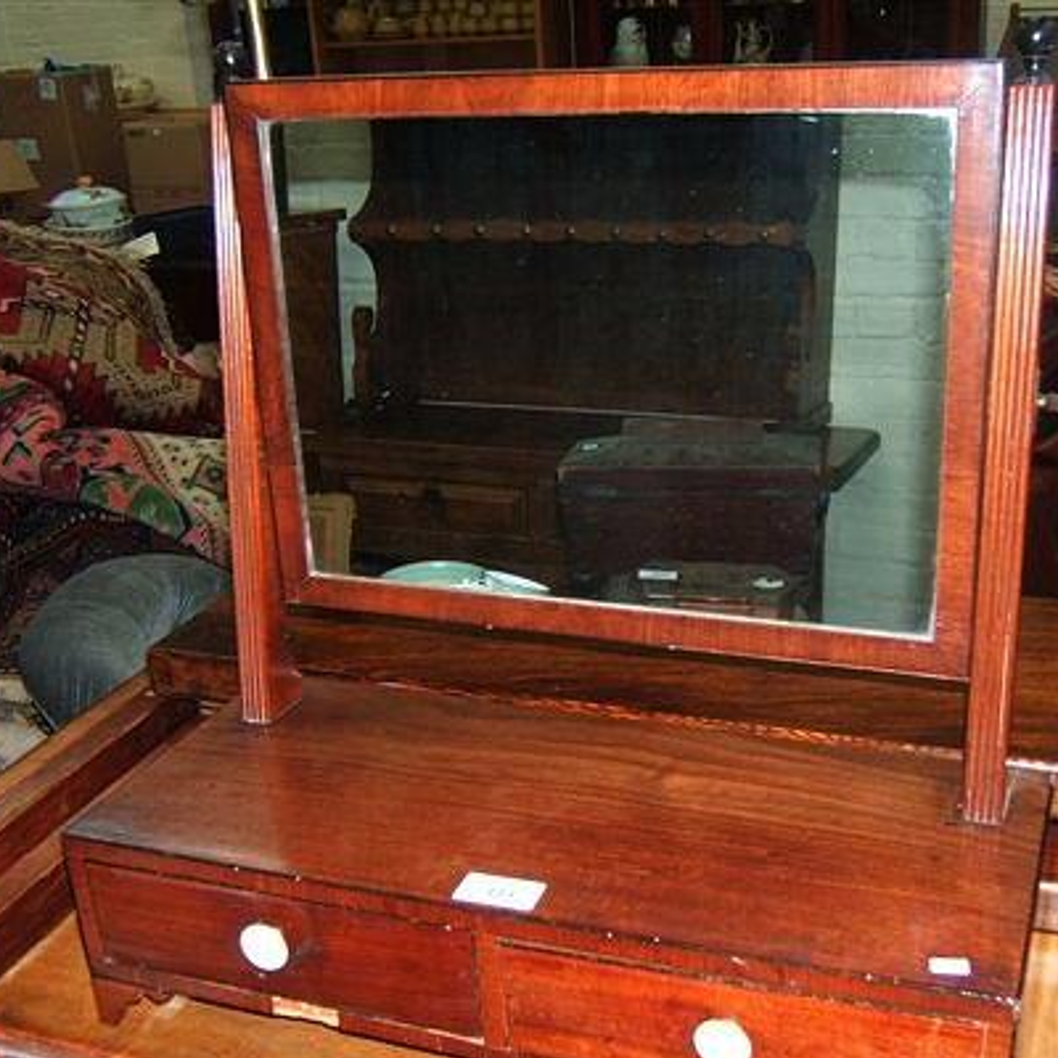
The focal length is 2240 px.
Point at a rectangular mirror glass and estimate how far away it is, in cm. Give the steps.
Pixel: (630, 350)
Endpoints: (244, 297), (985, 392)
Span in pixels = √((985 - 244)² + (392 - 297)²) = 747 px
Physical span ≈ 46.8 cm
Depth = focal length · physical span / span in pixels = 2240 · 46.8 / 747 = 140.3 cm
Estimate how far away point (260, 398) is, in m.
1.38
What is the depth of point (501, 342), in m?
1.51
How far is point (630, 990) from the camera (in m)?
1.22
